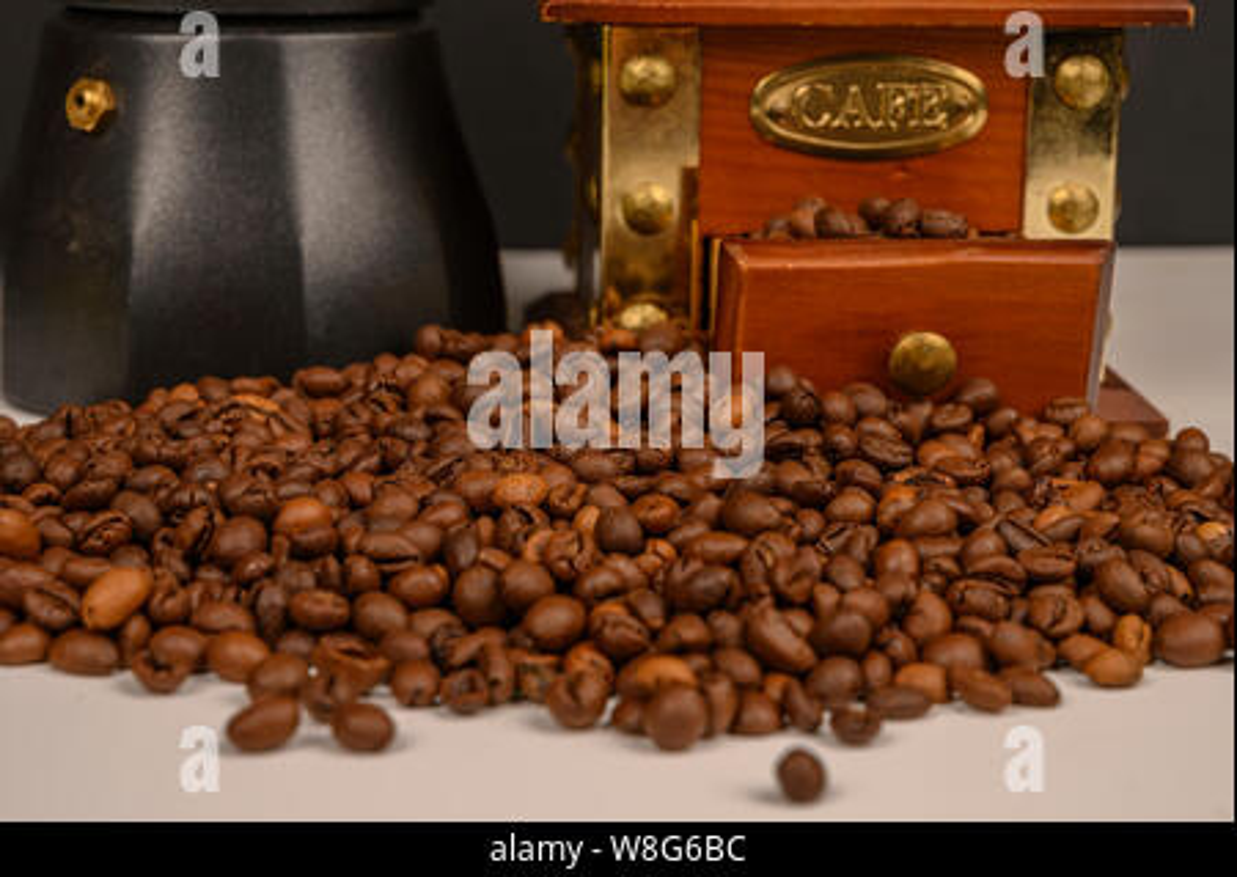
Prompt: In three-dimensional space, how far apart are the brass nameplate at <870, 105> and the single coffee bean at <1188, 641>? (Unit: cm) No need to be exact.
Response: Approx. 15 cm

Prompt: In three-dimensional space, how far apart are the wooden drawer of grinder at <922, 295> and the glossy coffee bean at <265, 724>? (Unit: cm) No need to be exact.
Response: Approx. 16 cm

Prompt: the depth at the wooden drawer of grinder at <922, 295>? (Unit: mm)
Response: Approx. 499 mm

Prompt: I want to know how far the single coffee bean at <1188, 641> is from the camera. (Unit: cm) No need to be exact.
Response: Approx. 42 cm

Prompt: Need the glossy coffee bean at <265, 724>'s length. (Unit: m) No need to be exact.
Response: Approx. 0.01 m

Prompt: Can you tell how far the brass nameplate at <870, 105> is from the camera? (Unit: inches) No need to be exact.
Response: Approx. 21 in

